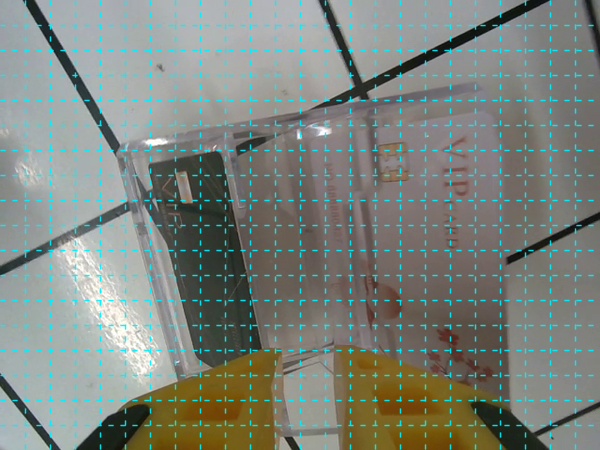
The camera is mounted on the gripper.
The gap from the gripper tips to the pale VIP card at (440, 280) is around 0.05 metres.
